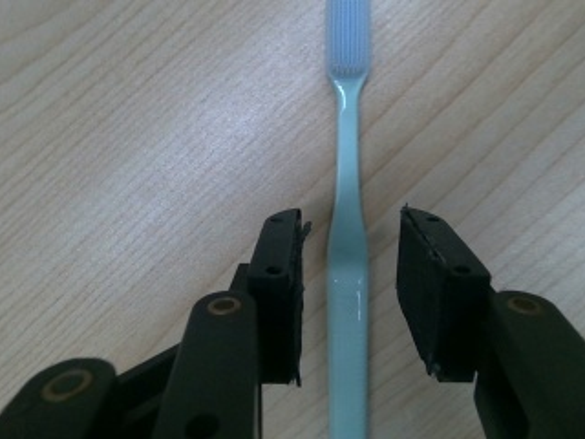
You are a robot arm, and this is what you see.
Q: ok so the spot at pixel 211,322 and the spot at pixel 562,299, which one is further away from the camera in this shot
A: the spot at pixel 562,299
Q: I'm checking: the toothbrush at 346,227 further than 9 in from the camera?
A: nope
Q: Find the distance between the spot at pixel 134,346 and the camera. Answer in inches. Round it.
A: 5 in
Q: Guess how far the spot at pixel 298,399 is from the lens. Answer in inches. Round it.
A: 5 in
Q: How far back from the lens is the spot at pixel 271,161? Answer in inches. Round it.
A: 5 in
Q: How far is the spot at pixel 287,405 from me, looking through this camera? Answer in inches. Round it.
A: 5 in
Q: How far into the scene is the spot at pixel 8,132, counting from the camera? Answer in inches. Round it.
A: 5 in
